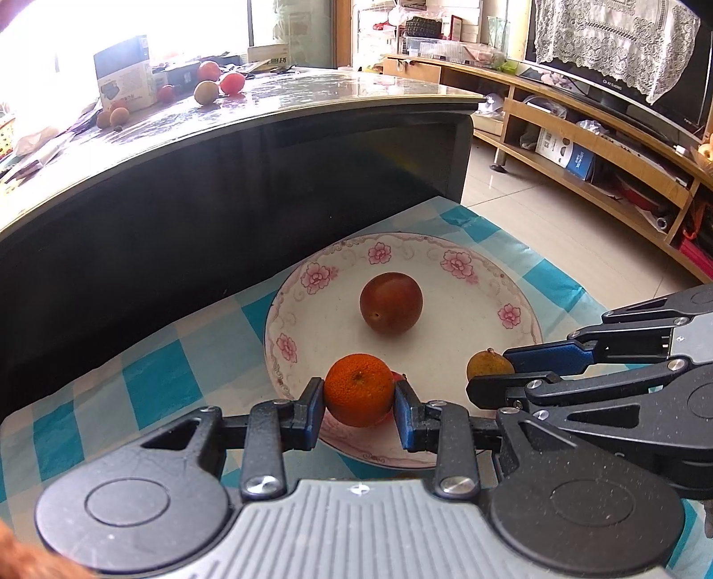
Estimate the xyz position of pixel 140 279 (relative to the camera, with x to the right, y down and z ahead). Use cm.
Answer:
(-15.9, -2.1, 20.4)

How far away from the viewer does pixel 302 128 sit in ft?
0.664

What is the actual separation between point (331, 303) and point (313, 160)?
0.357 feet

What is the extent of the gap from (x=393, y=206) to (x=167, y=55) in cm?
160.4

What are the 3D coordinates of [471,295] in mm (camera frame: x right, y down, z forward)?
(87, -10, 246)

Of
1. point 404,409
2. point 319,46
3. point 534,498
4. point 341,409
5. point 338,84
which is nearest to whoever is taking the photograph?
point 534,498

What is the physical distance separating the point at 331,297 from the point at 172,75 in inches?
18.61

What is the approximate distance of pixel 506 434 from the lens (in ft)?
0.265

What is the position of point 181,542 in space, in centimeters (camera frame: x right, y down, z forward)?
(-2.9, 3.9, 3.9)

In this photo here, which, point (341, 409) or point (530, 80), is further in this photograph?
point (530, 80)

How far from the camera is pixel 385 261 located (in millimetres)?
264

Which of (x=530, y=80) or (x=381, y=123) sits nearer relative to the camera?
(x=381, y=123)

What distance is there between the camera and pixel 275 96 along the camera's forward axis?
23.5cm

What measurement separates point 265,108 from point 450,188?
22.8 cm

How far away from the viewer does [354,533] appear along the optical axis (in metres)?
0.045

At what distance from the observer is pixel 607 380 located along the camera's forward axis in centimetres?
9.1

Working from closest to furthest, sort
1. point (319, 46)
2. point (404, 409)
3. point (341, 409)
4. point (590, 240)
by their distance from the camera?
point (404, 409)
point (341, 409)
point (590, 240)
point (319, 46)

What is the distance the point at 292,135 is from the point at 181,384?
0.624 feet

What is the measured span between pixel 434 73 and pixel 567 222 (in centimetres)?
88.7

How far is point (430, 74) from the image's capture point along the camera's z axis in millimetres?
1210

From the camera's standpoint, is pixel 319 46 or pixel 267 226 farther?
pixel 319 46

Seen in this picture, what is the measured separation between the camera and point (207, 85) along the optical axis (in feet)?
0.766

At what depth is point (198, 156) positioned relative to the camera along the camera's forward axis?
173 mm
